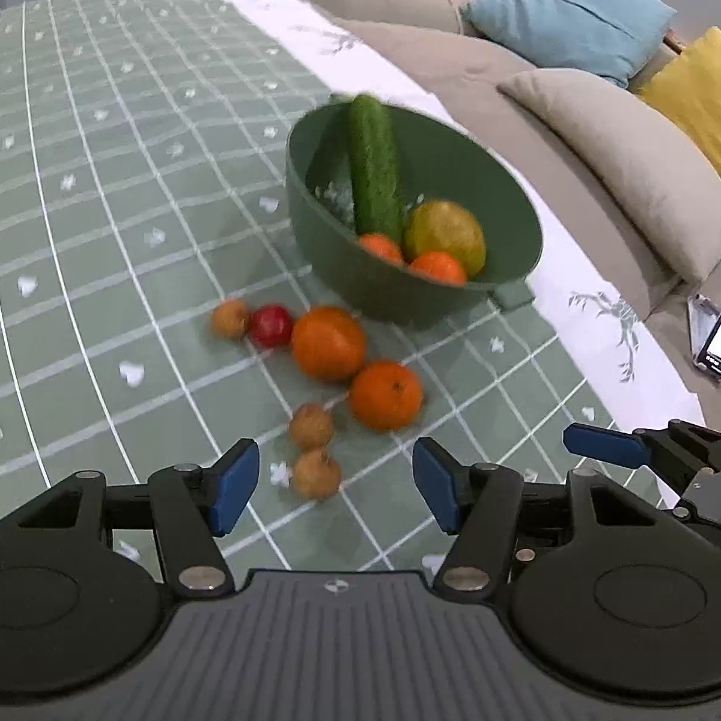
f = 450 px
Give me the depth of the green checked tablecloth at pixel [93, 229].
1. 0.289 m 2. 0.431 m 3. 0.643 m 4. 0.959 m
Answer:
1.
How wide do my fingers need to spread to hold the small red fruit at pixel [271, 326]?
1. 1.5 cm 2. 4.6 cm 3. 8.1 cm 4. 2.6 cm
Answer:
4.
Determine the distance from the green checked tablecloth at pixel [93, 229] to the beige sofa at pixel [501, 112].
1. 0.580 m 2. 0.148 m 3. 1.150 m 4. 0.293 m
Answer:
1.
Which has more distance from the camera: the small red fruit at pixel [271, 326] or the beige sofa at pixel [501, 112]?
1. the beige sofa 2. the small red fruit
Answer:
1.
